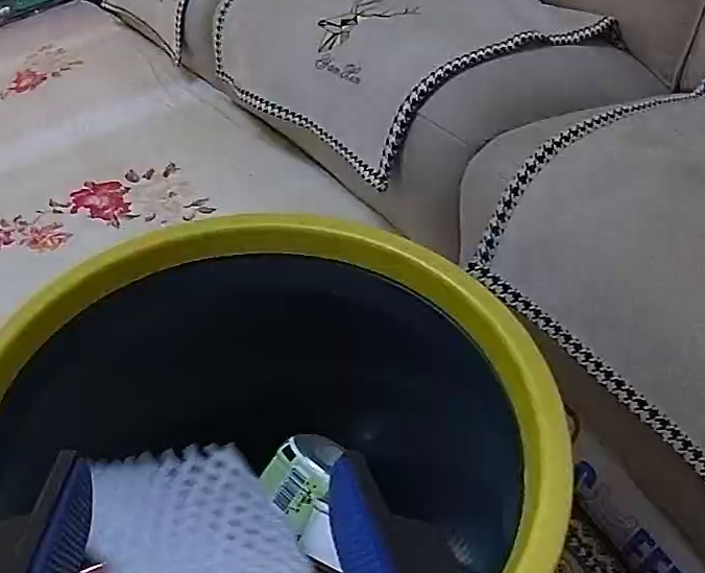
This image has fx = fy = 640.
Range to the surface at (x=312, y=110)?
101 centimetres

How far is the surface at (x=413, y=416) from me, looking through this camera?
30 centimetres

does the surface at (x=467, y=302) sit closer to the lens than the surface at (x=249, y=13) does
Yes

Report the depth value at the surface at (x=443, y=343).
27 centimetres

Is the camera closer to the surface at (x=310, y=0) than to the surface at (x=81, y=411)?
No

